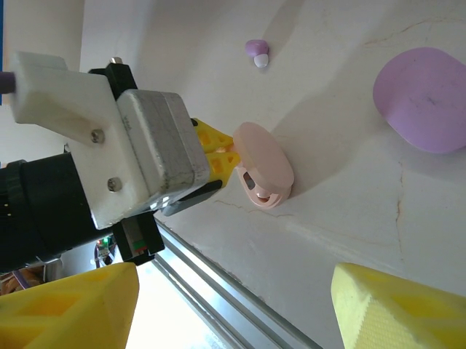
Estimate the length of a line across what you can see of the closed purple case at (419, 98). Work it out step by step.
True span: about 5.2 cm
Opposite edges: (419, 47), (419, 148)
Span in the image = 148 - 47 = 101 px
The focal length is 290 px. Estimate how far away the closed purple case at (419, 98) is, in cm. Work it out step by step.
Distance from the camera = focal length * true span / span in the image = 290 * 5.2 / 101 = 14.9 cm
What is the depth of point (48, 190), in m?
0.145
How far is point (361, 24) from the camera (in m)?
0.189
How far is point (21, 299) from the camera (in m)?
0.067
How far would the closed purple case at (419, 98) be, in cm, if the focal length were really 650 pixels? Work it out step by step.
Distance from the camera = focal length * true span / span in the image = 650 * 5.2 / 101 = 33.5 cm
